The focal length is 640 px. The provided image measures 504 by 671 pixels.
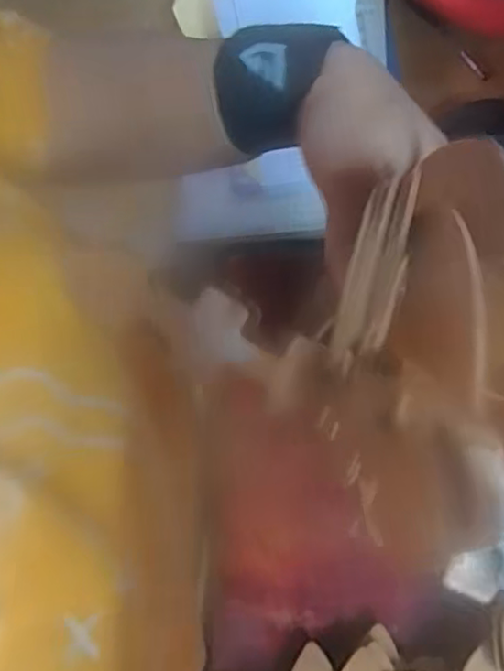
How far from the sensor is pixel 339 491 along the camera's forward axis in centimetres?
36.5

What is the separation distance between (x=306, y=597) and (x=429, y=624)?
0.200ft

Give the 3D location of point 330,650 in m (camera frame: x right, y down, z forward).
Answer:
(0.039, 0.146, 0.340)

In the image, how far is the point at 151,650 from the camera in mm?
263

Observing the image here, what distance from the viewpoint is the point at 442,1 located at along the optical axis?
1.725 ft

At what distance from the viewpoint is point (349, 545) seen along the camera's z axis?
35.7 cm

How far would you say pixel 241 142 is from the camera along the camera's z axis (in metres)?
0.31

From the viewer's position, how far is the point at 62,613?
22.3 cm

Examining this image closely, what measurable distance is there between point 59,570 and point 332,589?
171 mm

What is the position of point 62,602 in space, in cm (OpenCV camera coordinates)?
(-5.8, 8.0, 22.4)

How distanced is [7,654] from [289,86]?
0.23m

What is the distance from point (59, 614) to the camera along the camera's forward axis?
221 mm

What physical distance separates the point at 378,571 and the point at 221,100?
24.8 cm

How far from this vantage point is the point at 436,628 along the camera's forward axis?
32.9 cm

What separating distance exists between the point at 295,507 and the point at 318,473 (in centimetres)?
2.1

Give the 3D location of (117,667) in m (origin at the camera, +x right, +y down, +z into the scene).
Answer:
(-0.043, 0.107, 0.242)

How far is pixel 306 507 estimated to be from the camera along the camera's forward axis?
1.204 ft
